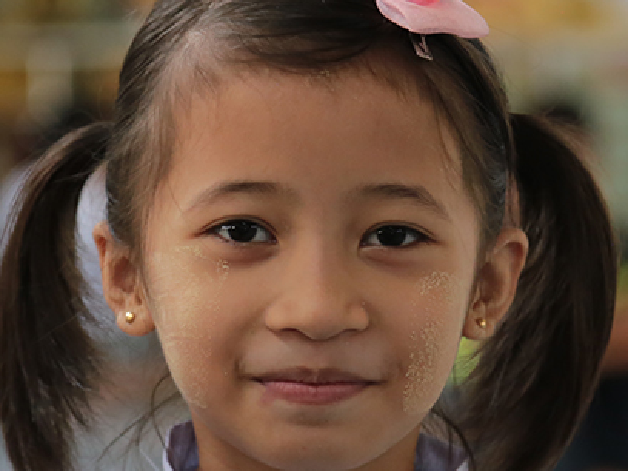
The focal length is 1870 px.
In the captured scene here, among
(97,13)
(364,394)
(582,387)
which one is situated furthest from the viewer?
(97,13)

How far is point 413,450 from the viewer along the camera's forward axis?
982 mm

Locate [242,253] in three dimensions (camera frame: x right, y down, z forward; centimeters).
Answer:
(-3, 1, 89)

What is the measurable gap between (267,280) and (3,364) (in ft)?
0.80

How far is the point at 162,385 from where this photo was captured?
3.64 ft

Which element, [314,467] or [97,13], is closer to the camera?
[314,467]

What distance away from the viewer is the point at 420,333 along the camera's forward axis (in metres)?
0.89

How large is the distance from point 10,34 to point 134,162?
6.76m

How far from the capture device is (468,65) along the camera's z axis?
0.94 meters

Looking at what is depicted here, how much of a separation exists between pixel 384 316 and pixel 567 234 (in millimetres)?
211

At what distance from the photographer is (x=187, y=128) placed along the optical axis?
923 millimetres

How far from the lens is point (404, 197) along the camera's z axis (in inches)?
34.9

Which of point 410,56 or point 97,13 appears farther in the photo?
point 97,13

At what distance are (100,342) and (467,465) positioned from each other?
24 cm

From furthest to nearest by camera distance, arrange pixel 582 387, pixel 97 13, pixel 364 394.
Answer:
pixel 97 13 → pixel 582 387 → pixel 364 394

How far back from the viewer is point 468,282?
0.93 metres

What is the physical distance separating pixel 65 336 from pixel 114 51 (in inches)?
227

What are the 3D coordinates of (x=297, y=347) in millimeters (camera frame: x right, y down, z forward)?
(-7, 52, 873)

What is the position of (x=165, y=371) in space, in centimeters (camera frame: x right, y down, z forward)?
(-9, 8, 110)

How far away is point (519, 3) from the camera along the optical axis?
338 inches

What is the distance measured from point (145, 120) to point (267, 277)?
128 millimetres

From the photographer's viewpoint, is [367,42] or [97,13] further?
[97,13]

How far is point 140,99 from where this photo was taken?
3.19 feet
